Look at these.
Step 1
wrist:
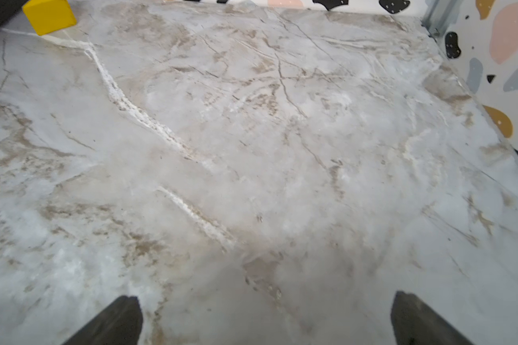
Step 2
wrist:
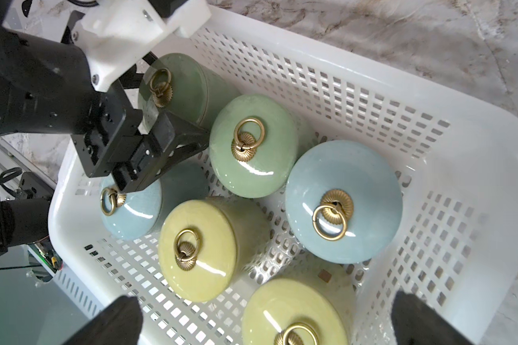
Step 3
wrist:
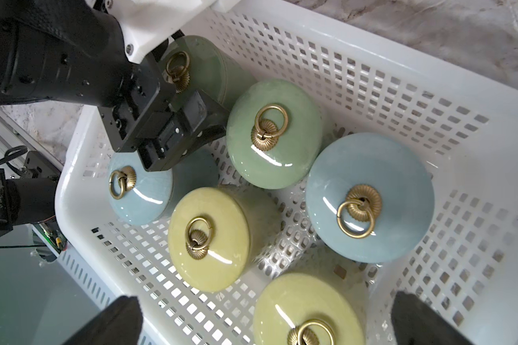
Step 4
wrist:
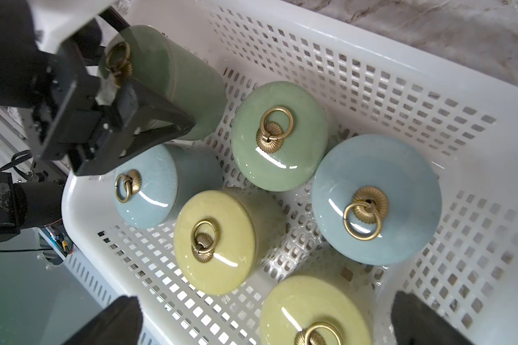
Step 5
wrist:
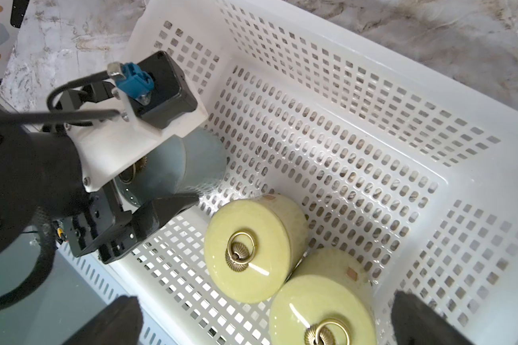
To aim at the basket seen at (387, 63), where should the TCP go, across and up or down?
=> 8 centimetres right and 6 centimetres up
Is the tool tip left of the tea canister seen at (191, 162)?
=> no
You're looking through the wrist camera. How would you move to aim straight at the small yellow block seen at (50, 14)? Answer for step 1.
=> 24 centimetres left and 9 centimetres up
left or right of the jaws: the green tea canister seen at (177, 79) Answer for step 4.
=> left
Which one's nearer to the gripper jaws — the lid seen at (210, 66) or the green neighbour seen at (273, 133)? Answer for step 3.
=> the green neighbour
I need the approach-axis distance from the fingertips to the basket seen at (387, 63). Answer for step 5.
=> about 12 centimetres
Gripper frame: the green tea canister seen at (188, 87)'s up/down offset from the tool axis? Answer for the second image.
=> 3 centimetres up
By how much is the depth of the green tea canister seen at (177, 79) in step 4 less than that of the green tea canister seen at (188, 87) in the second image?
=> 4 centimetres
